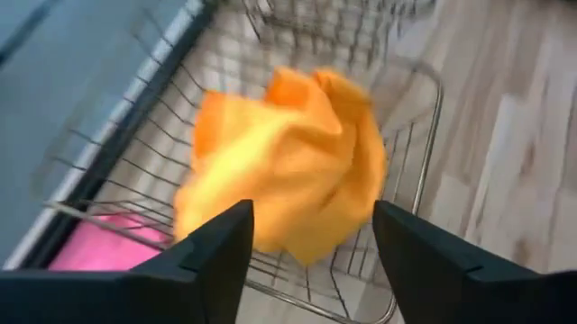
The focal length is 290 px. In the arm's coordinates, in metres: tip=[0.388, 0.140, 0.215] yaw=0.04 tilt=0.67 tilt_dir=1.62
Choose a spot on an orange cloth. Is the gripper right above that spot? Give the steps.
Orange cloth: at (289, 148)
Going straight down, the gripper lands at: (304, 243)
Gap right in the image ≈ -0.011 m
Gap up in the image ≈ 0.069 m
Image right, in the arm's axes = (cos(yaw), sin(yaw)) = (cos(0.04), sin(0.04)) = (0.999, 0.040)
Image up, in the arm's axes = (-sin(yaw), cos(yaw)) = (-0.040, 0.999)
Move = gap right · image right + gap up · image up = -0.011 · (0.999, 0.040) + 0.069 · (-0.040, 0.999) = (-0.014, 0.068) m
New position = tip + move = (0.388, 0.140) + (-0.014, 0.068) = (0.374, 0.208) m
Distance to move = √((-0.014)² + 0.068²) = 0.069 m
Lined up (within 0.02 m)? 0.069 ≥ 0.02, so no
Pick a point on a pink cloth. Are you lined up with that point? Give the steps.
Pink cloth: at (96, 250)
Going straight down, the gripper lands at: (304, 243)
Gap right in the image ≈ -0.221 m
Gap up in the image ≈ -0.005 m
Image right, in the arm's axes = (cos(yaw), sin(yaw)) = (cos(0.04), sin(0.04)) = (0.999, 0.040)
Image up, in the arm's axes = (-sin(yaw), cos(yaw)) = (-0.040, 0.999)
Move = gap right · image right + gap up · image up = -0.221 · (0.999, 0.040) + (-0.005) · (-0.040, 0.999) = (-0.221, -0.014) m
New position = tip + move = (0.388, 0.140) + (-0.221, -0.014) = (0.167, 0.126) m
Distance to move = √((-0.221)² + (-0.014)²) = 0.221 m
Lined up (within 0.02 m)? 0.221 ≥ 0.02, so no
